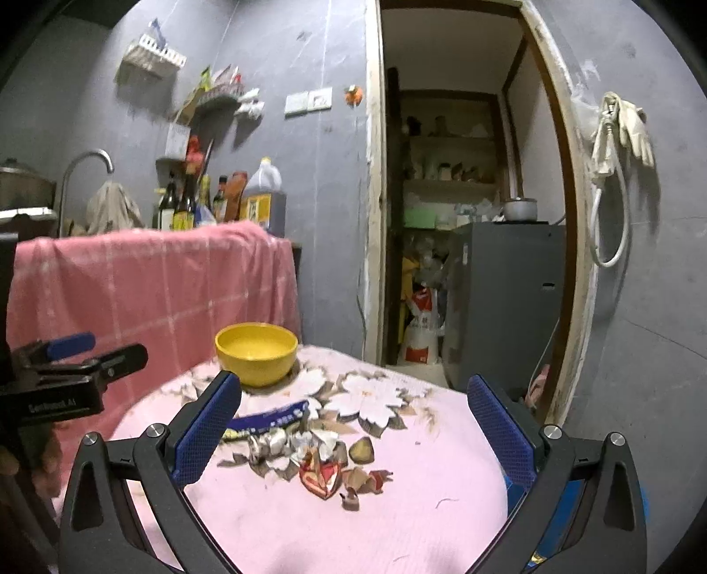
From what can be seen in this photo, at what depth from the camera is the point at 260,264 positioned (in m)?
0.585

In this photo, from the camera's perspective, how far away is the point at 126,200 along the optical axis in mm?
575

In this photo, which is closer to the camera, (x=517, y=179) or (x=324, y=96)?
(x=324, y=96)

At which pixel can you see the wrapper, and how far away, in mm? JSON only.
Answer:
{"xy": [270, 418], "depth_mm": 307}

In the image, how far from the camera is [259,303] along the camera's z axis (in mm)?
589

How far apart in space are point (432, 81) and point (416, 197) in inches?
40.41

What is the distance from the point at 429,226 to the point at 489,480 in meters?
1.737

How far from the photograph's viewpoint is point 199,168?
84.5cm

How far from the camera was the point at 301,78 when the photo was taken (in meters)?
0.732

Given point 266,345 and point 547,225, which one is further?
point 547,225

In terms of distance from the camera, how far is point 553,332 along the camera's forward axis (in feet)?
3.136

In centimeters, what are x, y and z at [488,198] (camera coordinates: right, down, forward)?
(104.6, -72.3, 177.9)

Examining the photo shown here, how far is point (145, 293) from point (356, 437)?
0.345 m

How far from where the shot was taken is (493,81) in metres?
1.378

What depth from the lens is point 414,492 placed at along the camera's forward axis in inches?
8.19

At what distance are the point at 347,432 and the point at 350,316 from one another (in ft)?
1.711

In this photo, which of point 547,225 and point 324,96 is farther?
point 547,225

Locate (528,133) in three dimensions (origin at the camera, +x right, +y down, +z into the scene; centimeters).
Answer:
(110.8, -100.6, 120.2)
